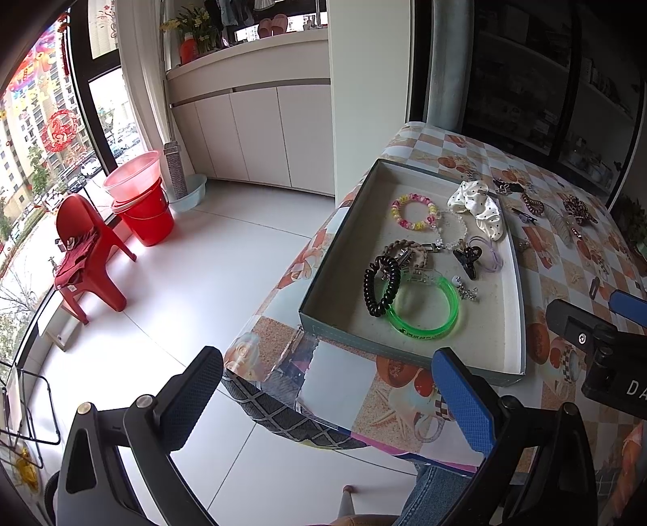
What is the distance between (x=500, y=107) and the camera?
685mm

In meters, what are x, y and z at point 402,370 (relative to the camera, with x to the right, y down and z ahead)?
(0.067, 0.082, 0.201)

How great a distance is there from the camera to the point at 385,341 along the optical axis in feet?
0.706

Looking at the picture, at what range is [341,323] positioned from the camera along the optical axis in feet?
0.749

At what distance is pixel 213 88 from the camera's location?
90.1cm

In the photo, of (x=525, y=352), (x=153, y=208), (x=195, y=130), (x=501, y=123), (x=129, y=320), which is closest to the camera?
(x=525, y=352)

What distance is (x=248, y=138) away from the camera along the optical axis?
1.092 metres

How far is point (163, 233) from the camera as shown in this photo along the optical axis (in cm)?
118.7

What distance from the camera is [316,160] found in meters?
1.062

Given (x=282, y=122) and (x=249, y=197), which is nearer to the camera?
(x=282, y=122)

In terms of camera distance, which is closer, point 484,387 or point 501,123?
point 484,387

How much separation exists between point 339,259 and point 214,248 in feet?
3.376

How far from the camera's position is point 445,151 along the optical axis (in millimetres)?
477

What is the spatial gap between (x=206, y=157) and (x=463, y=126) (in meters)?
1.432

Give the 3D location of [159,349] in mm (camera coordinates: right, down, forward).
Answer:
(-662, 291, 801)

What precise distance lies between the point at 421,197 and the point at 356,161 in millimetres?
619

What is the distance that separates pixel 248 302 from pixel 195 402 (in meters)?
0.895
